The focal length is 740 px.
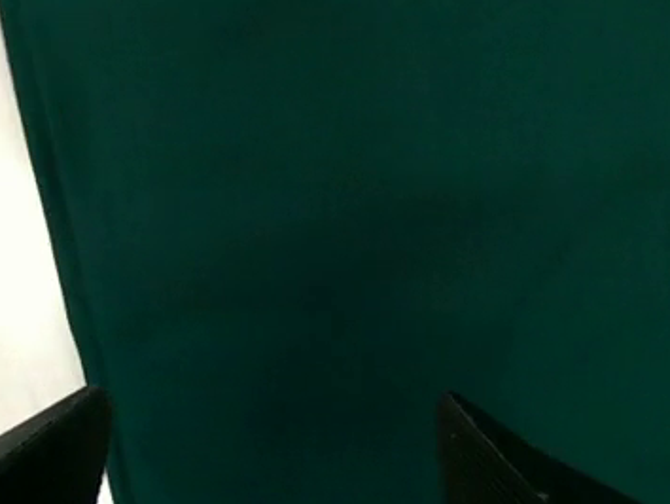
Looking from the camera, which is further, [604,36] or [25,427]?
[604,36]

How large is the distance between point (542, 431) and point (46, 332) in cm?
18.9

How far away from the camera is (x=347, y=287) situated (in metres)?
0.273

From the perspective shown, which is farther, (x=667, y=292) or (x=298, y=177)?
(x=667, y=292)

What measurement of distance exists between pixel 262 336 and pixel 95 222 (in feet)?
0.235

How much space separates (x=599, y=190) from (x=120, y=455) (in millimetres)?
205

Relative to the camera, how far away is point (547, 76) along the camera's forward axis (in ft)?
0.939

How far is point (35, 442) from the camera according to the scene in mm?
106

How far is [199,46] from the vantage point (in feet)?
0.877

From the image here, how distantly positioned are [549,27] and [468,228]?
0.081 meters

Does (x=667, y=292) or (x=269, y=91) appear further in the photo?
(x=667, y=292)

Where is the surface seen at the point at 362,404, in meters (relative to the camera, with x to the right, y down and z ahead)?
(0.010, 0.057, 0.274)

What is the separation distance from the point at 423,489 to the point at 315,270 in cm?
9.3

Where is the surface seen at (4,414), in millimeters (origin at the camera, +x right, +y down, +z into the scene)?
(-119, 58, 257)

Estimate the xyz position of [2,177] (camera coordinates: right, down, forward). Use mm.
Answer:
(-117, -26, 258)

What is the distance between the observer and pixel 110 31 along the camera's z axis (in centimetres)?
26.3

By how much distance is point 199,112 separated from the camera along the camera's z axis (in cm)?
26.7

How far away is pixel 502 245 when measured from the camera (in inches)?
11.13

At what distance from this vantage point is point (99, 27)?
26.3 cm

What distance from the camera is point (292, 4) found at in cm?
27.2

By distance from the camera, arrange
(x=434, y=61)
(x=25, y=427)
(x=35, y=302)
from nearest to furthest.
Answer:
(x=25, y=427) < (x=35, y=302) < (x=434, y=61)

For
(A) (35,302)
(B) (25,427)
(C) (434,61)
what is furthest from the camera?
(C) (434,61)

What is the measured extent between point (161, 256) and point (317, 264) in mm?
56
